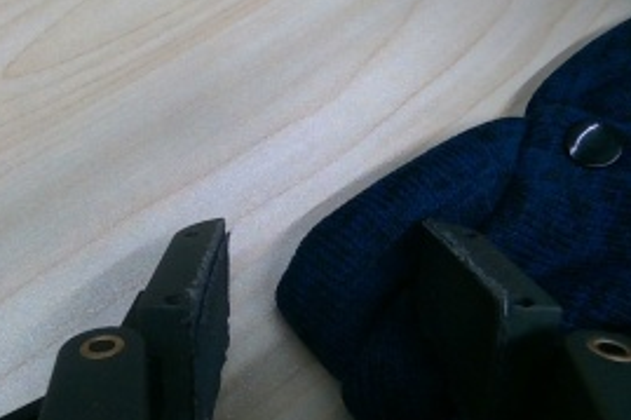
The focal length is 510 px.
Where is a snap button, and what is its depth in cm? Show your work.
Location: (594, 141)
Edge pixels: (566, 145), (622, 145)
Size in the image = 622 - 566 = 56 px
True size ≈ 1.1 cm
Depth = focal length · true size / size in the image = 510 · 1.1 / 56 = 10.0 cm
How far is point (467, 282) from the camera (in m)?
0.077
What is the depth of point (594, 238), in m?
0.096
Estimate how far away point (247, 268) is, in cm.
11.7
